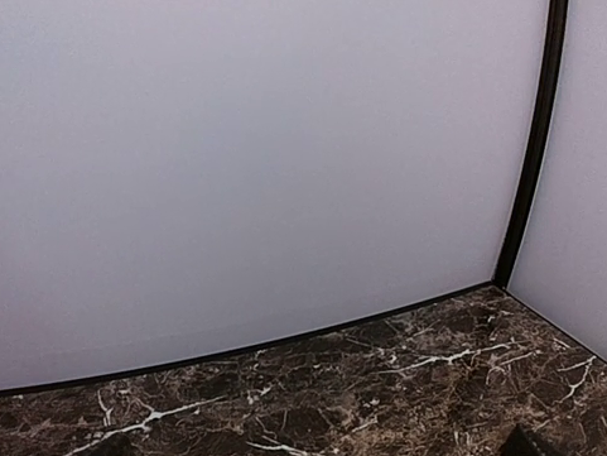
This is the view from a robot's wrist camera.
Q: For the log: distance between the surface at [284, 398] and the surface at [446, 144]?
A) 503 mm B) 265 mm
A: A)
Q: Which is closer to where the photo was taken from, the surface at [284, 398] or the surface at [399, 241]?
A) the surface at [399, 241] B) the surface at [284, 398]
A: B)
Q: how far away is the surface at [355, 250] from the camera in this shot
A) 2880 mm B) 1451 mm C) 732 mm D) 369 mm
A: C)
